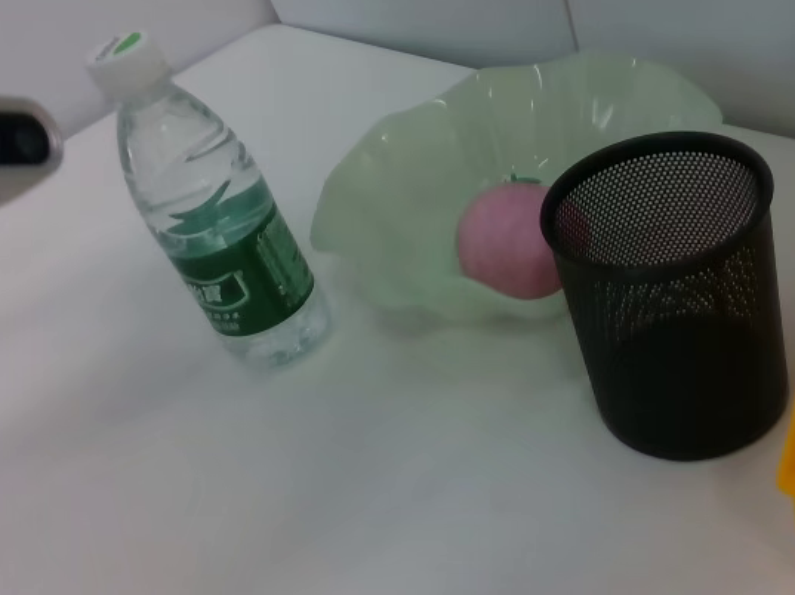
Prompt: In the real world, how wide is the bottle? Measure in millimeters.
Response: Around 56 mm across.

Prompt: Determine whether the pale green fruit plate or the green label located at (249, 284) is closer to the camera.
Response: The green label is the nearer one.

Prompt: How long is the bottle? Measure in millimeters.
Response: Probably 178 mm.

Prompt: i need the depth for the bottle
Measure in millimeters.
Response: I'd estimate 415 mm.

